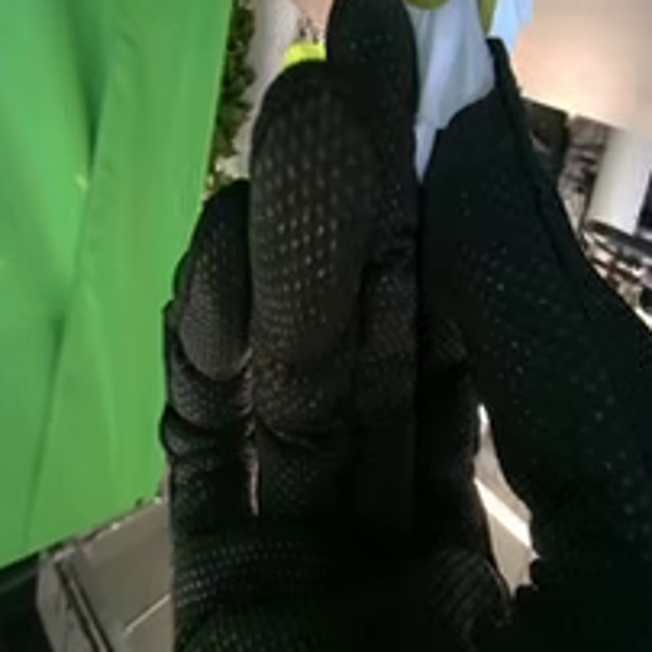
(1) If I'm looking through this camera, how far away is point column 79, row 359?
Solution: 105.8cm
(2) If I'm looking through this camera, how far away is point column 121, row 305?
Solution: 112.5cm
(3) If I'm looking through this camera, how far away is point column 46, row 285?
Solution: 96.9cm
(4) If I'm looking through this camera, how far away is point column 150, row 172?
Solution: 110.7cm
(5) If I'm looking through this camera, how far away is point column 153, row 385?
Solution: 127.0cm
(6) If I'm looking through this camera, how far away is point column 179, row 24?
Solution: 108.5cm
